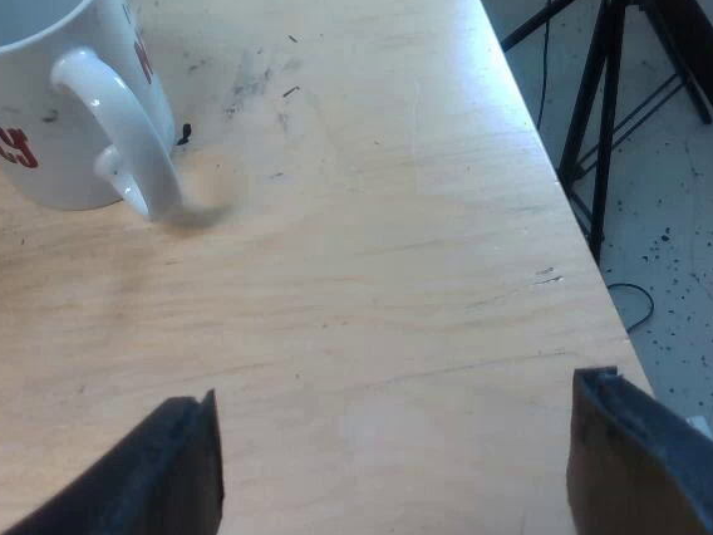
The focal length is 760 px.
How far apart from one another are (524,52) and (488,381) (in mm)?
1259

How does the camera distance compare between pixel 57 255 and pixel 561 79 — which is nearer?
pixel 57 255

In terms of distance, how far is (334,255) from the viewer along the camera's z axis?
33.4 centimetres

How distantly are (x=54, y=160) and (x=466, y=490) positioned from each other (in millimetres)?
212

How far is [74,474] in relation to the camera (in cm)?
29.1

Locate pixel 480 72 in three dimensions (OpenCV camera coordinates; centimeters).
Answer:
(6.2, -9.8, 38.5)

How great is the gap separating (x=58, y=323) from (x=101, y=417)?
0.049m

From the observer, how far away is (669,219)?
1252 millimetres

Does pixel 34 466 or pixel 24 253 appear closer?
pixel 34 466

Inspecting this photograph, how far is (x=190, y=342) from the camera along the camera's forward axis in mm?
317

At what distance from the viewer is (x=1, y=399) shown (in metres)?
0.309

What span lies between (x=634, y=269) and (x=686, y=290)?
8.2 centimetres

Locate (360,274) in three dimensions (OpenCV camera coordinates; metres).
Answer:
(0.002, 0.003, 0.328)

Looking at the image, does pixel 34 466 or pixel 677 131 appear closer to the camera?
pixel 34 466

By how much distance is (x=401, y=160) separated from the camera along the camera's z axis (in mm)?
359

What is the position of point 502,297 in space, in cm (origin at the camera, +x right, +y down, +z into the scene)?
(6.1, 1.2, 31.8)

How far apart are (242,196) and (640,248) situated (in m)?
1.011

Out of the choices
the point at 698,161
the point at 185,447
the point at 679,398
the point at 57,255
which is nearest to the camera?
the point at 185,447

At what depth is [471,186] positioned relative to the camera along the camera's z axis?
34.9 cm

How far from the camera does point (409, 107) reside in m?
0.376

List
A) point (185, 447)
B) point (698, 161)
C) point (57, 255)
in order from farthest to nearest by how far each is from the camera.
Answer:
point (698, 161), point (57, 255), point (185, 447)

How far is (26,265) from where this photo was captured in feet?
1.123

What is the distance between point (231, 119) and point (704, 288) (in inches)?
39.72
